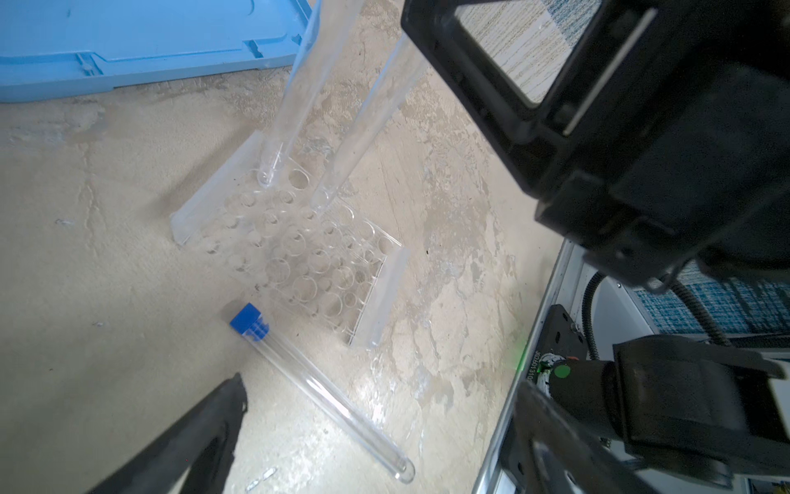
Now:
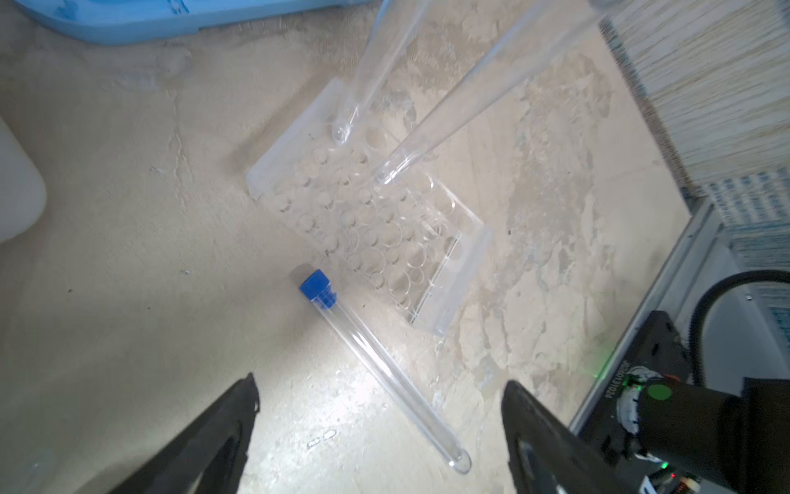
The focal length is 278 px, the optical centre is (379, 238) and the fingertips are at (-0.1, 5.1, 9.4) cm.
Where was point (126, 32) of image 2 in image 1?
[30, 90]
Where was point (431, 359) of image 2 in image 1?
[367, 377]
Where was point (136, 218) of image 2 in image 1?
[37, 273]
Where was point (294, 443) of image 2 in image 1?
[231, 490]
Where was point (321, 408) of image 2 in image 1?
[259, 447]
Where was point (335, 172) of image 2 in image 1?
[262, 212]
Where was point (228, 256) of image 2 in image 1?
[149, 302]
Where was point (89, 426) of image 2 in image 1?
out of view
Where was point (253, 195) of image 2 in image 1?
[178, 240]
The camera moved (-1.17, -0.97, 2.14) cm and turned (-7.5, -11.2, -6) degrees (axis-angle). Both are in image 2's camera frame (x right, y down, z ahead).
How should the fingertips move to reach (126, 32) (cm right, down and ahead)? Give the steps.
Match in image 1: (30, 90)
Lens distortion: small
Corrected for the turn = (30, 90) rotated by (7.5, 11.2, 6) degrees = (139, 44)
Disparity in x = 139 - 126 = 13 px
Pixels from centre = 139 - 379 = -240 px
Depth = (focal length * move right - pixels from centre * move ahead) / disparity = (278 * (-1.17) - (-240) * 2.14) / 13 = (-325.26 - (-513.6)) / 13 = 188.34 / 13 = 14.5 cm
Right of the camera ~ -13.3 cm
Down from the camera ~ -10.1 cm
Offset = (right, down, depth) - fingertips = (-13.3, -10.1, 14.5) - (-0.1, 5.1, 9.4) = (-13.2, -15.2, 5.1) cm
Between the fingers? no
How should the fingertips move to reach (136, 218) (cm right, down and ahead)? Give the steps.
Match in image 1: (37, 273)
Lens distortion: small, but non-square pixels can throw off triangulation
Estimated depth ~ 14.3 cm
Right of the camera = (x - centre x) * depth / focal length = (136 - 379) * 14.3 / 278 = -12.5 cm
Down from the camera = (y - centre y) * depth / focal length = (218 - 238) * 14.3 / 278 = -1.0 cm
Offset = (right, down, depth) - fingertips = (-12.5, -1.0, 14.3) - (-0.1, 5.1, 9.4) = (-12.4, -6.1, 4.9) cm
Between the fingers? no
